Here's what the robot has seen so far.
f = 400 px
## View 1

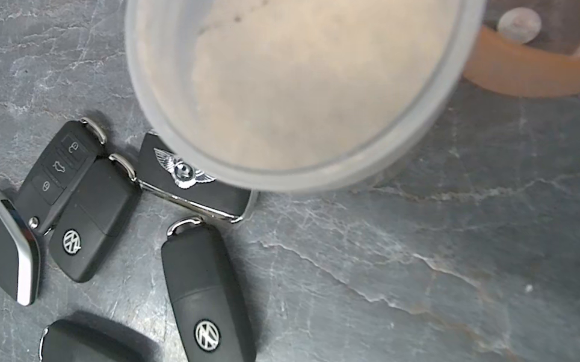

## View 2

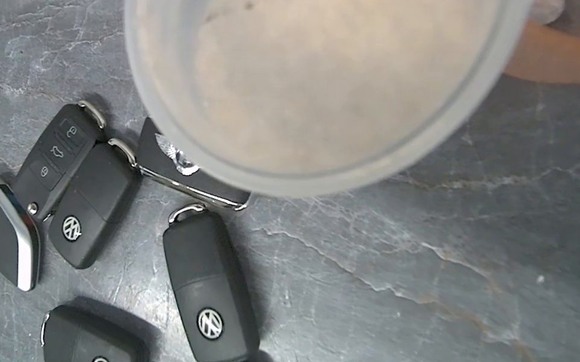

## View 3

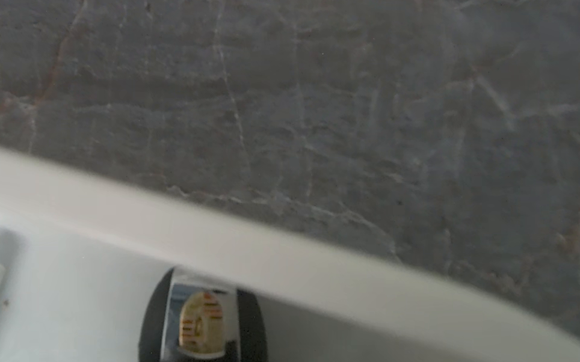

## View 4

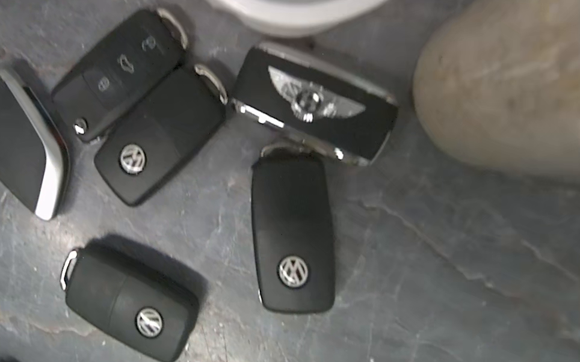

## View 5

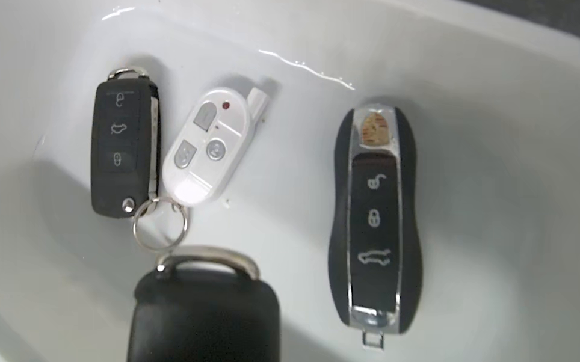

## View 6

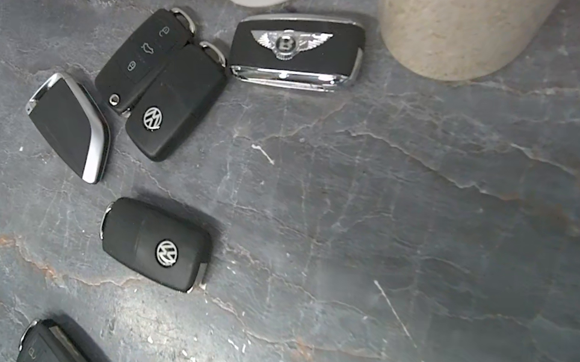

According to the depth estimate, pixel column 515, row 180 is 194 millimeters from the camera.
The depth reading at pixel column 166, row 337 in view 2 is 208 millimeters.
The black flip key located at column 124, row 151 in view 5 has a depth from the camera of 180 millimeters.
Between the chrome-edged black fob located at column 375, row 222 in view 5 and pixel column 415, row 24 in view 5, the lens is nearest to pixel column 415, row 24 in view 5.
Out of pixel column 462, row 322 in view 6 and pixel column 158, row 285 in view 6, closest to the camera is pixel column 462, row 322 in view 6.
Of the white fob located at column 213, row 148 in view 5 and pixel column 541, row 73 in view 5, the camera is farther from the white fob located at column 213, row 148 in view 5.
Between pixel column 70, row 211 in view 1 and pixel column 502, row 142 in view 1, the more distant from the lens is pixel column 70, row 211 in view 1.
